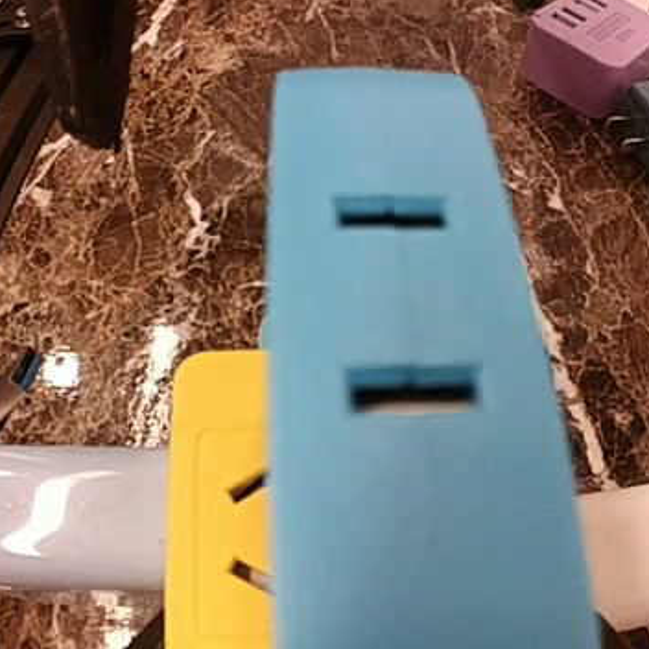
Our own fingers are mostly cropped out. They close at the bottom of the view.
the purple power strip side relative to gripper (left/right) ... right
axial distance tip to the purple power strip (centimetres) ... 21.7
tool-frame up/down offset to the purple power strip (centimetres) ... up 9.6
